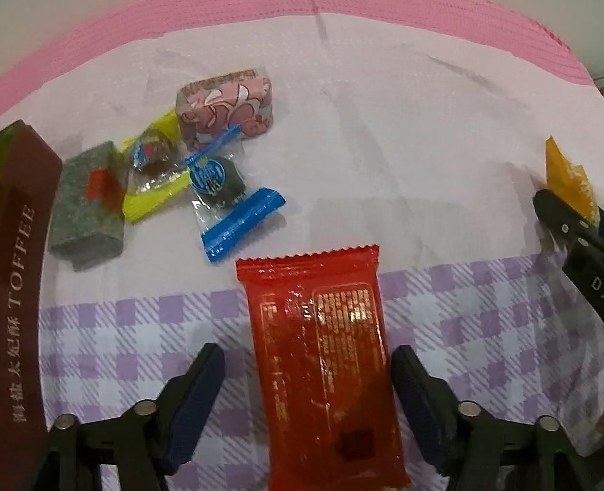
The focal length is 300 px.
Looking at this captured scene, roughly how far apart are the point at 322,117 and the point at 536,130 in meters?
0.18

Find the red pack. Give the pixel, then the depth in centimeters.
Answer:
[323, 368], 10.5 centimeters

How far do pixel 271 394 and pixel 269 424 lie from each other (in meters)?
0.01

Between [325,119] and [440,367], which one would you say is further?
[325,119]

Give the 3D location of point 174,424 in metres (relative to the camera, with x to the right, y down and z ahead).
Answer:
(-0.034, 0.046, 0.063)

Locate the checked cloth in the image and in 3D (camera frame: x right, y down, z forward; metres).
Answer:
(476,310), at (0.086, 0.030, 0.127)

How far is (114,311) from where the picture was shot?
123mm

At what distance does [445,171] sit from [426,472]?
15.9 cm

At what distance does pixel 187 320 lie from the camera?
0.403 feet

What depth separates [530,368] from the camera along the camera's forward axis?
0.382 feet

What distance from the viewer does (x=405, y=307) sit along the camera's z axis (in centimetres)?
12.7

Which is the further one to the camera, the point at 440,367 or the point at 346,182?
the point at 346,182

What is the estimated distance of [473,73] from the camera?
19.7cm

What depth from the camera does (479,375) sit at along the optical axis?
0.380 ft

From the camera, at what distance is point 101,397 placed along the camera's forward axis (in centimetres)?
10.7

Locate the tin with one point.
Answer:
(10, 290)

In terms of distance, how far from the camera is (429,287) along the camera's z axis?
130mm

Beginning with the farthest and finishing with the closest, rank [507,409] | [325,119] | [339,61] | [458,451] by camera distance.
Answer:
[339,61] → [325,119] → [507,409] → [458,451]

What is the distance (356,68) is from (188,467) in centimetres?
25.6

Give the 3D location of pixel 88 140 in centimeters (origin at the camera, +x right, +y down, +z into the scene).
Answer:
(-14.9, -7.7, 16.2)
